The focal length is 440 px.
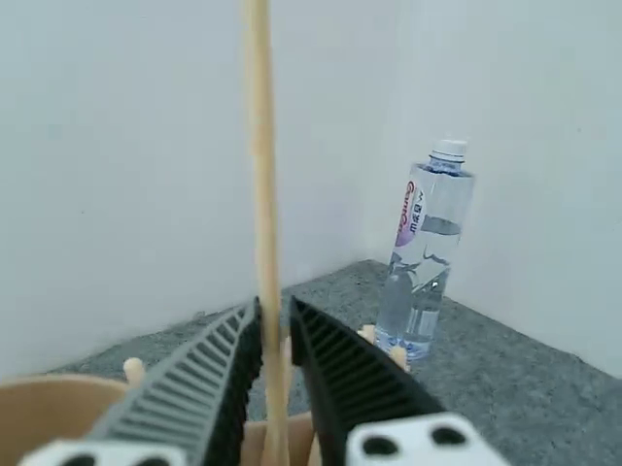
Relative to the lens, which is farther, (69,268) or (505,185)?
(505,185)

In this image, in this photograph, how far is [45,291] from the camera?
365 millimetres

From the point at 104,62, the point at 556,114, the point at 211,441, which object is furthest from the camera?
the point at 556,114

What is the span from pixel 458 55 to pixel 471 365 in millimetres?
377

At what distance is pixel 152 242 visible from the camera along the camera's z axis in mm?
425

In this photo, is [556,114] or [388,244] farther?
[388,244]

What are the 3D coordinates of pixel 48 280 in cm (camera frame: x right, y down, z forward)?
(-21.6, 3.8, 36.4)

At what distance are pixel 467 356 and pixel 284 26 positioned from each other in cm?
41.3

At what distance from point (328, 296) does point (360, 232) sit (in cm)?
14.8

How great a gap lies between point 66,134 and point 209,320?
244 mm

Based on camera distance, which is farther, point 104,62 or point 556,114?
point 556,114

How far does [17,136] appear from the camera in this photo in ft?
1.04

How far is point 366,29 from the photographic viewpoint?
0.56 m

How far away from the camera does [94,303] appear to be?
40.0cm

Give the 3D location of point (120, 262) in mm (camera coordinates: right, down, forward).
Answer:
(-174, 27, 407)

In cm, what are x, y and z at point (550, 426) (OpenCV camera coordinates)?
(22.2, 17.8, 40.5)

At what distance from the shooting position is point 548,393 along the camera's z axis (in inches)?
17.74

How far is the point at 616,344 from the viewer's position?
49.4cm

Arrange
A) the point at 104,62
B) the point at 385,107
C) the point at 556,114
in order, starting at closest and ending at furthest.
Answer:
the point at 104,62 → the point at 556,114 → the point at 385,107

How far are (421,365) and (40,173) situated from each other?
0.40 meters

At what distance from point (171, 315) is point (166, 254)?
2.77 inches

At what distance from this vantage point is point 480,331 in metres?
0.55

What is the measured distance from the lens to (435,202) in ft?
1.38
